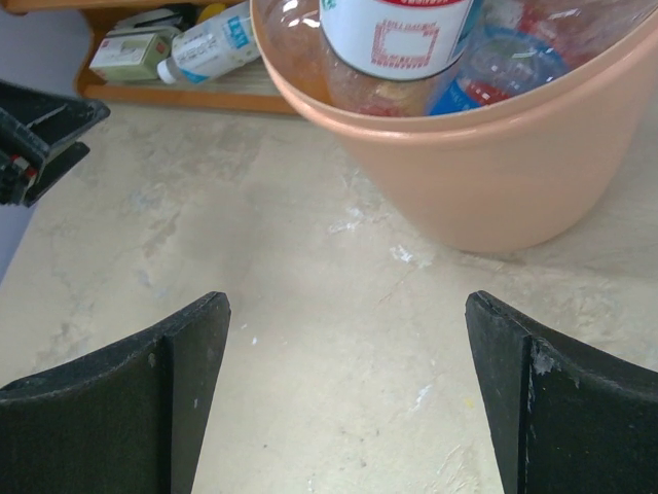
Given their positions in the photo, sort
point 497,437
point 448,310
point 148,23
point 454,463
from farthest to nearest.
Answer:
1. point 148,23
2. point 448,310
3. point 454,463
4. point 497,437

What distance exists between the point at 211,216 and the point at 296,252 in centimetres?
13.8

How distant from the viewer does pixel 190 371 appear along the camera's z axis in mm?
116

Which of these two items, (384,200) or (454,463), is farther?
(384,200)

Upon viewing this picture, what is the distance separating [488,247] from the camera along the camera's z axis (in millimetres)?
367

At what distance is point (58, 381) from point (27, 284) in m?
0.720

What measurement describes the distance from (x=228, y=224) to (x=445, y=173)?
1.195 ft

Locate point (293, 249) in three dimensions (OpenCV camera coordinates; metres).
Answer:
(-0.038, 0.003, 0.494)

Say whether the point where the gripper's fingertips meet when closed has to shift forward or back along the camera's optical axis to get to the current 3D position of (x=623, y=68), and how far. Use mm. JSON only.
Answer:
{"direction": "forward", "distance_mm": 22}

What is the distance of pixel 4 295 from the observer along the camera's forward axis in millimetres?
690

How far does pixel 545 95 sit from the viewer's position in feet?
0.571

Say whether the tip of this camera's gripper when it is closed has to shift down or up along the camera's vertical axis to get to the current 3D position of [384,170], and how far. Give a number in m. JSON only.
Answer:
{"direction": "up", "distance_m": 0.061}

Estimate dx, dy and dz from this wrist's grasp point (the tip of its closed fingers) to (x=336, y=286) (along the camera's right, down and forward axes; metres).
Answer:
(0.002, 0.023, 0.309)

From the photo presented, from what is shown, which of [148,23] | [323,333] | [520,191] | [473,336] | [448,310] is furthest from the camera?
[148,23]

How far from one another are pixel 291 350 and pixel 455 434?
0.587 ft

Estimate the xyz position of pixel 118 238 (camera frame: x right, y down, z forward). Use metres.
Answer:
(-0.287, -0.012, 0.622)

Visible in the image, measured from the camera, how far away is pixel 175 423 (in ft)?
0.346

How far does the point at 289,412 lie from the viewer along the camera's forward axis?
0.437 m

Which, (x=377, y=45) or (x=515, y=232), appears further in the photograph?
(x=515, y=232)

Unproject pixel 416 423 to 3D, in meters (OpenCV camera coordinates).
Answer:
(0.077, 0.155, 0.383)

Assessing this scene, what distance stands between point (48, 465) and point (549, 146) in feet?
0.710

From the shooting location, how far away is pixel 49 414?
0.207 ft

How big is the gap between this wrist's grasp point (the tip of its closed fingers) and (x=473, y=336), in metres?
0.043

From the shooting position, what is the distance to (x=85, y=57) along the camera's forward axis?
0.726 metres

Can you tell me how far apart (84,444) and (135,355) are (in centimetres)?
2.3

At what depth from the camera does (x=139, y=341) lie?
10.2 centimetres

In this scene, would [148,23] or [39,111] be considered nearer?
[39,111]
